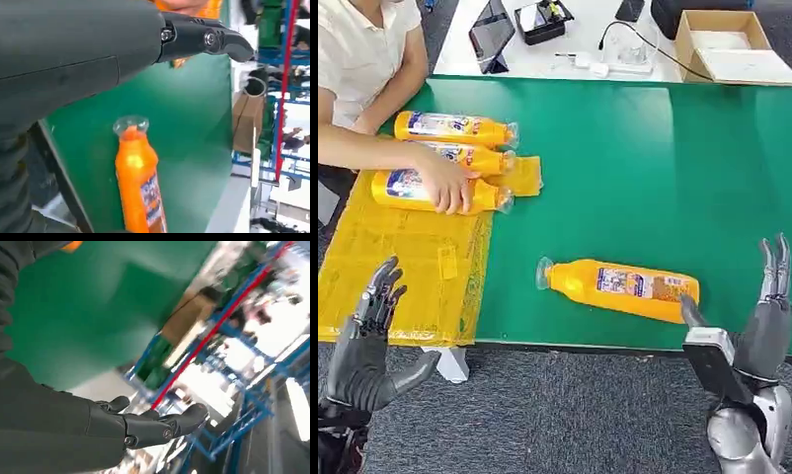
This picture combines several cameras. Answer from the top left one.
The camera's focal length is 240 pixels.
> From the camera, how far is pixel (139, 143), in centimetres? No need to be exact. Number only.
45
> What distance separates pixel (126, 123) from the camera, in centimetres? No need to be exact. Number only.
45
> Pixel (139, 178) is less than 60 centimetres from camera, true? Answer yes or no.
Yes.
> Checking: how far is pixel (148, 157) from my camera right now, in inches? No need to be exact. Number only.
18
